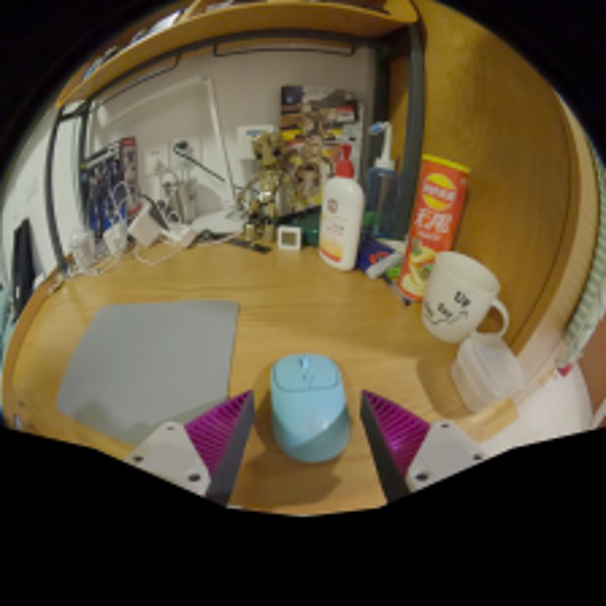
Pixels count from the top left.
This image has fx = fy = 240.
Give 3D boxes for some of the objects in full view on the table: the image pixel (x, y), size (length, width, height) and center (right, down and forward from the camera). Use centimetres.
- blue computer mouse: [307, 393]; [9.3, 5.9, 3.5]; [0.4, 8.8, 18.4] cm

